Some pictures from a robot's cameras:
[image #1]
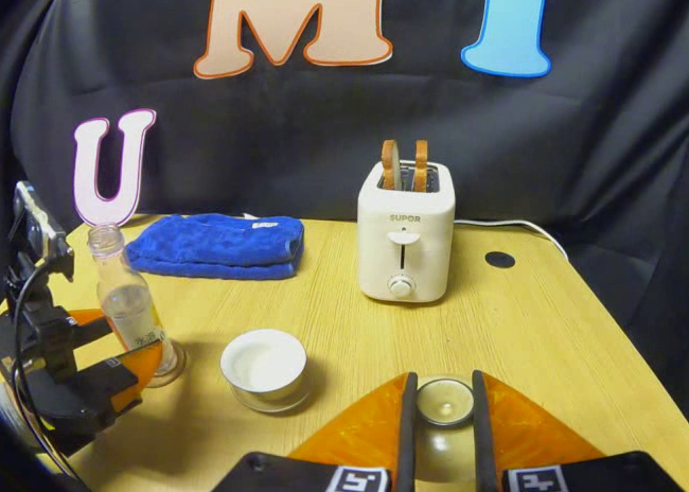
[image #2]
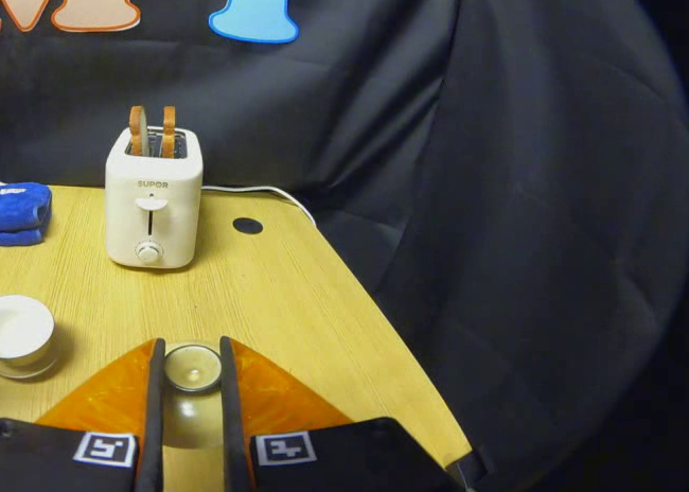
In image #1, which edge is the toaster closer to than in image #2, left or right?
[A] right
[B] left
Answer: [A] right
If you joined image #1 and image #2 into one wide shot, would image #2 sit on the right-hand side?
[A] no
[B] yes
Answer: [B] yes
